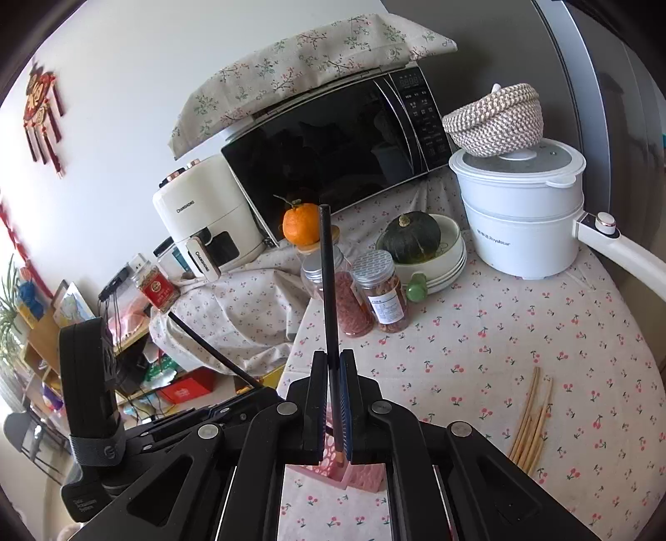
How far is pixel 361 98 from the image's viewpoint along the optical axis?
388mm

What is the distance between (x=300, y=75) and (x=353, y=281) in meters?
0.383

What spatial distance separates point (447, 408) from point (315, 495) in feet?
0.633

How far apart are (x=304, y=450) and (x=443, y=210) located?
0.637m

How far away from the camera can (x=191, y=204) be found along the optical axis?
0.499 meters

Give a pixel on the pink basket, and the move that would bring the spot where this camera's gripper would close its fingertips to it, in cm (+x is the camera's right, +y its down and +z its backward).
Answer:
[361, 472], offset (2.3, 12.9, -6.4)

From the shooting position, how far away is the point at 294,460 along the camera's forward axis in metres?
0.063

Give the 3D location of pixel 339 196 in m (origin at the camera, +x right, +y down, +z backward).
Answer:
(0.009, -0.200, -0.506)

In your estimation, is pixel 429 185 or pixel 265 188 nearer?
pixel 265 188

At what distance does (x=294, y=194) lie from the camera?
487mm

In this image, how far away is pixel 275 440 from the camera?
6.3 centimetres

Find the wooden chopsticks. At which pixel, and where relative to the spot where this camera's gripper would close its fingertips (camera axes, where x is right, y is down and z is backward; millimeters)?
(531, 419), offset (218, 105, -67)

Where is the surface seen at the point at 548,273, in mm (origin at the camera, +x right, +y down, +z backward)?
(329, -30, -293)

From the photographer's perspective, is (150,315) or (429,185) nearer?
(429,185)

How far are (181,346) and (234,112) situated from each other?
60.8 centimetres

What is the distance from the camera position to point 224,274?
60.1 cm

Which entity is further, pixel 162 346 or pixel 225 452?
pixel 162 346

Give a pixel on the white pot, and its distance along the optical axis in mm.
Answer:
(519, 208), 254 mm

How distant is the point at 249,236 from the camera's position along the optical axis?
23.54 inches

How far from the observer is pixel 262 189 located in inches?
18.34
